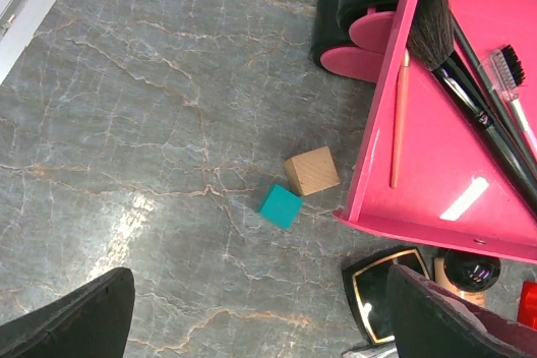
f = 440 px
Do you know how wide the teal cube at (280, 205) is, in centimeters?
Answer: 2.7 cm
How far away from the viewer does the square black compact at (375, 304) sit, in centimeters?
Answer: 34.3 cm
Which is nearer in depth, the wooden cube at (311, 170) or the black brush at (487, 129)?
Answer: the black brush
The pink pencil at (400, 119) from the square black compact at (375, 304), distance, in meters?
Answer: 0.159 m
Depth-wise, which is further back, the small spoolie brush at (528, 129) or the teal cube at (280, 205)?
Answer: the teal cube
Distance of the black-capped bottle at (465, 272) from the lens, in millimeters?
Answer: 249 mm
